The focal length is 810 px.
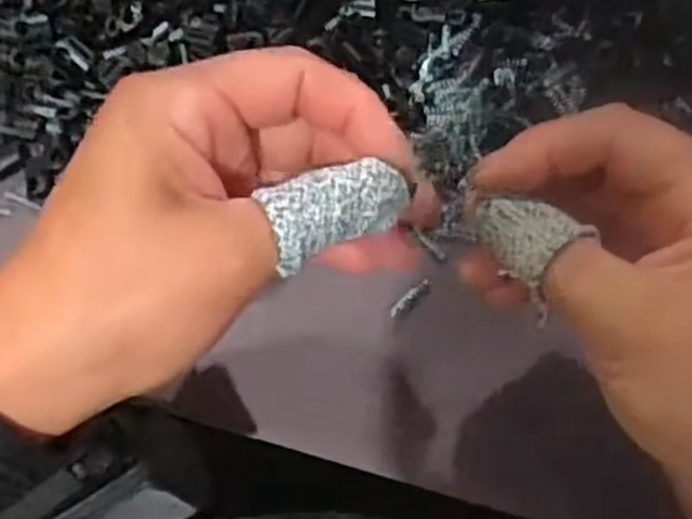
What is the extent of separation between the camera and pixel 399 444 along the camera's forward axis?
31.5 centimetres

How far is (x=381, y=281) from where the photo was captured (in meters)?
0.322

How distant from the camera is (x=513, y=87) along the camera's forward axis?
32.5cm

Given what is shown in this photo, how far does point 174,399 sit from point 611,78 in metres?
0.212

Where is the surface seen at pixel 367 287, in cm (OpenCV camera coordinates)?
(1.0, 1.2, 32.3)

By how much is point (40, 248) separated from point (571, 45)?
0.688 ft

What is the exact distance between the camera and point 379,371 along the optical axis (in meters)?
0.321

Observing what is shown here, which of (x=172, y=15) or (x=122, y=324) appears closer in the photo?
(x=122, y=324)

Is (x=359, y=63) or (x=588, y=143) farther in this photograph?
(x=359, y=63)

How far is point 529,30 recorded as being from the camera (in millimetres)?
318

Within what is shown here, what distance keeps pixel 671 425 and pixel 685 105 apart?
0.169m

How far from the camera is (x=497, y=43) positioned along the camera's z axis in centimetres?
31.8

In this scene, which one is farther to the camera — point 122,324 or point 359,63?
point 359,63

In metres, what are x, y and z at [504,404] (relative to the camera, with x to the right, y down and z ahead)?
(0.062, 0.057, 0.309)

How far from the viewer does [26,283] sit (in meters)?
0.216

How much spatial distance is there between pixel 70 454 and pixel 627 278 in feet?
0.539

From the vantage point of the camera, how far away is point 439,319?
1.070ft

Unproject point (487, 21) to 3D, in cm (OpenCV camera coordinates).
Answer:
(5.6, -9.2, 31.9)

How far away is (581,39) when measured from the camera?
0.315m

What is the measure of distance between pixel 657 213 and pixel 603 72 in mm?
112

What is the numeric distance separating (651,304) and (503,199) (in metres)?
0.054
